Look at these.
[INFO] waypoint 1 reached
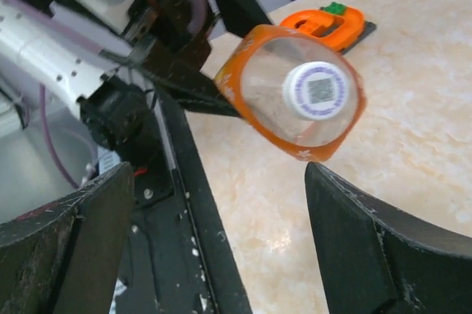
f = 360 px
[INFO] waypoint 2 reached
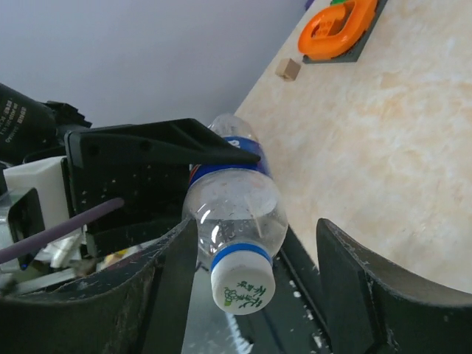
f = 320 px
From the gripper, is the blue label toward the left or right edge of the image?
Left
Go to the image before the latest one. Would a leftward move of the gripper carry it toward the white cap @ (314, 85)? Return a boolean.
False
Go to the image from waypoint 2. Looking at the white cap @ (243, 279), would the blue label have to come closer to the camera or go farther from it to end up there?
Closer
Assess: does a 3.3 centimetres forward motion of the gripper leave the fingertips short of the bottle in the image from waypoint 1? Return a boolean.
True
